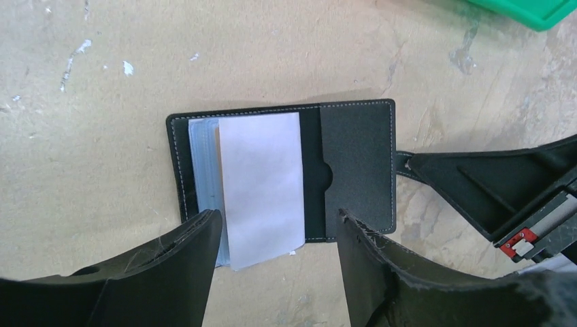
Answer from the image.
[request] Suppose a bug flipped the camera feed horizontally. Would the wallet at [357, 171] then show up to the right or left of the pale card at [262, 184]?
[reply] Left
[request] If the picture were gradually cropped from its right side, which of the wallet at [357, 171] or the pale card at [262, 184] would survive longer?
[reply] The pale card
